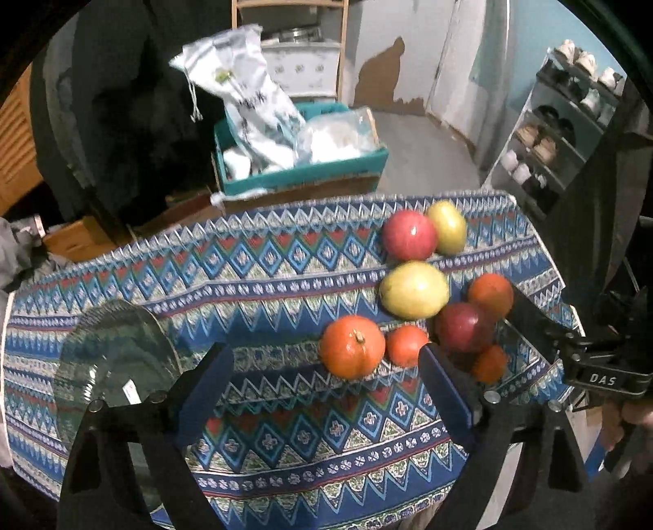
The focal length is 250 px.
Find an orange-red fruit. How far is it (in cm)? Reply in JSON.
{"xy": [352, 345], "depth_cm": 21.5}
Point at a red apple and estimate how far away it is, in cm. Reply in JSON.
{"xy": [409, 232], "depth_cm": 27.6}
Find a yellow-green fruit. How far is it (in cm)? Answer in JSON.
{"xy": [413, 291], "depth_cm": 25.2}
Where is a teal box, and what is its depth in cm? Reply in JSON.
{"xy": [368, 164], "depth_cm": 48.7}
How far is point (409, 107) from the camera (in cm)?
143.8
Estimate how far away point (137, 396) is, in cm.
20.5
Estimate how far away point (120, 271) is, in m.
0.271
